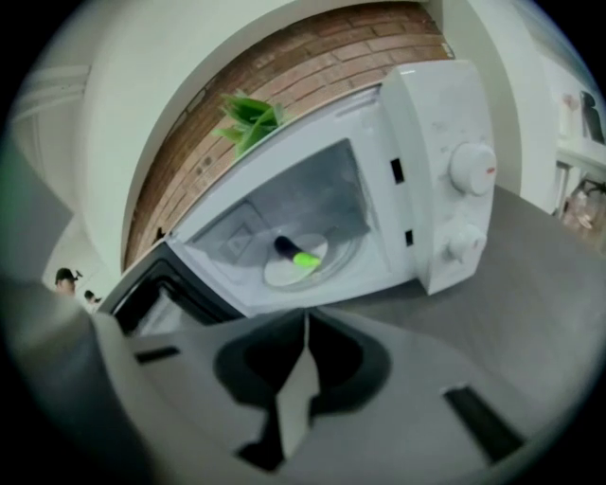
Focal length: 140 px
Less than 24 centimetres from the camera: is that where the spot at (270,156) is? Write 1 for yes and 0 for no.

1

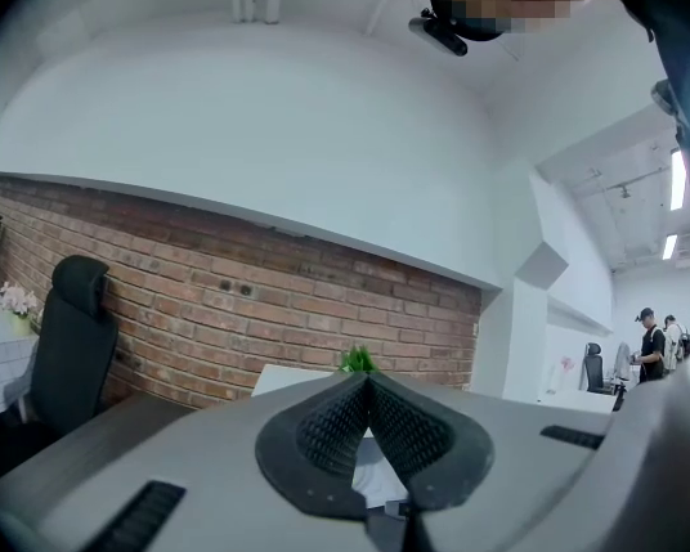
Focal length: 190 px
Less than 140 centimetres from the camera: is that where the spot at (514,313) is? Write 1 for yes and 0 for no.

1

